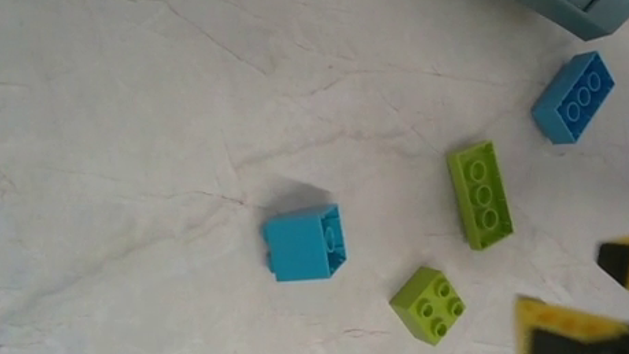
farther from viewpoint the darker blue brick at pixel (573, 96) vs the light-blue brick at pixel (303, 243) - the darker blue brick
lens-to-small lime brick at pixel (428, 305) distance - 308 millimetres
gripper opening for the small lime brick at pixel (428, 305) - 37 millimetres
